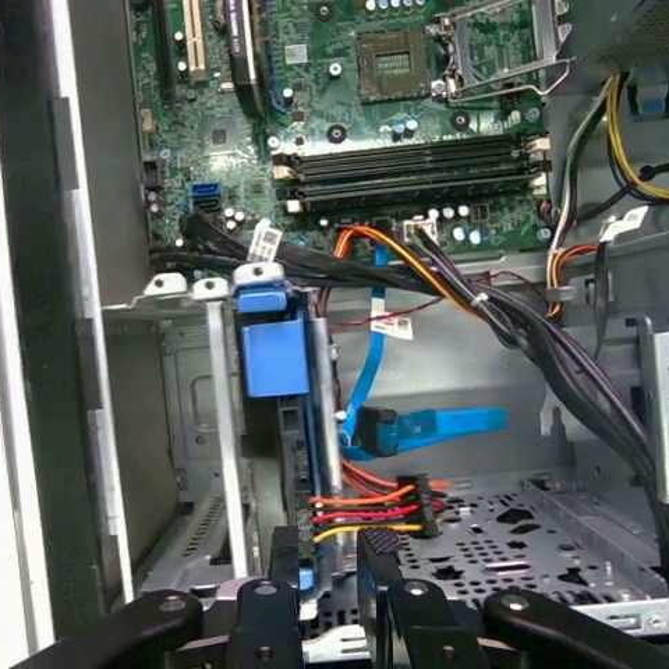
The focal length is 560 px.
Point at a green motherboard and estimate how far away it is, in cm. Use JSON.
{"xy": [346, 133], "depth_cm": 33.4}
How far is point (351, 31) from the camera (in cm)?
33.3
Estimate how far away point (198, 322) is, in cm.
35.2
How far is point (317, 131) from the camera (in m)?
0.335
